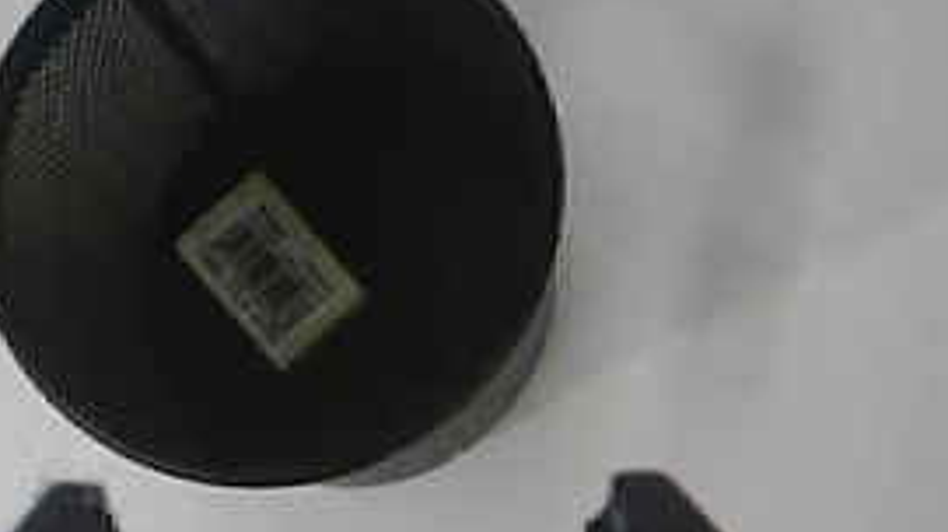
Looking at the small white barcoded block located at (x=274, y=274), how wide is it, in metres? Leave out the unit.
0.023
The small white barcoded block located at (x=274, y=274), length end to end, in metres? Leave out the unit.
0.034
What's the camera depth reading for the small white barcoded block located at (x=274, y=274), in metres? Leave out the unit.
0.327
